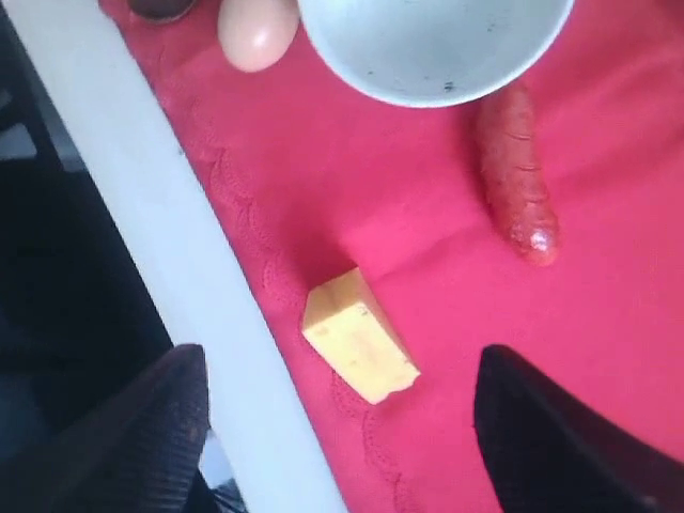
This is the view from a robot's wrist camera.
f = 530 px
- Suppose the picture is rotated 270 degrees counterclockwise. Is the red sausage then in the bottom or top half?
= bottom
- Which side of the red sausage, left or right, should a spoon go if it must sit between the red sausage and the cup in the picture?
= left
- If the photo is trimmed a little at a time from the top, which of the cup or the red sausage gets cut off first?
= the cup
